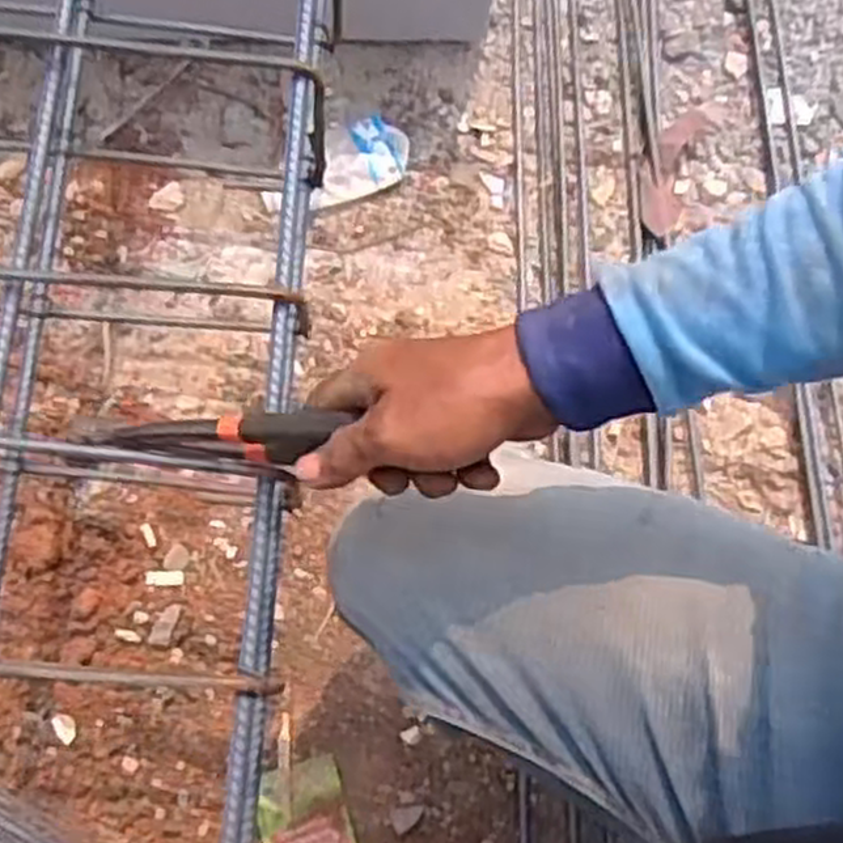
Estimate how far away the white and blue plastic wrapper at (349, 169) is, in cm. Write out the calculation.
Edge pixels: (260, 196), (410, 156)
Actual size ≈ 13.7 cm
Size in pixels = √((410 - 260)² + (196 - 156)²) = 155 px
Focal length ≈ 1010 px
Depth = focal length × actual size / size in pixels = 1010 × 13.7 / 155 = 89.3 cm
